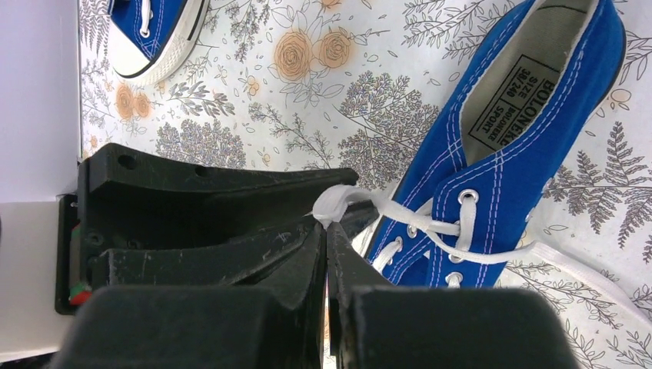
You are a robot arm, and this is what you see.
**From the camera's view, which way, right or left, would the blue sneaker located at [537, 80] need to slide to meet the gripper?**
left

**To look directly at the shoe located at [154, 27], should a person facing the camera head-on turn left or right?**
right

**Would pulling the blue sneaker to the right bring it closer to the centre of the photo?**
no

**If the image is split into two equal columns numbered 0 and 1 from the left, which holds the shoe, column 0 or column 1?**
column 0

